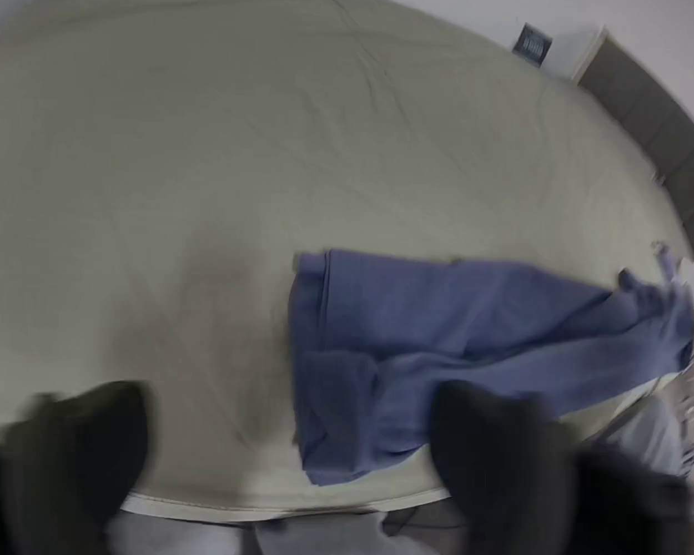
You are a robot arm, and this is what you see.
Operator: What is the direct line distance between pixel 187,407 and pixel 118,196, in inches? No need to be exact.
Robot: About 7 inches
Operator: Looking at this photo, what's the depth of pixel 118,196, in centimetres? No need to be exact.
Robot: About 20 centimetres
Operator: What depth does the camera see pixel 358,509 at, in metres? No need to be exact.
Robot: About 0.21 metres
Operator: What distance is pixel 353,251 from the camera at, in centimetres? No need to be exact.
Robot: About 27 centimetres
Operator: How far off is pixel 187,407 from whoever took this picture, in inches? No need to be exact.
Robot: About 7 inches
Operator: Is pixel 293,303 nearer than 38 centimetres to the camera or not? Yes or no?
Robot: Yes
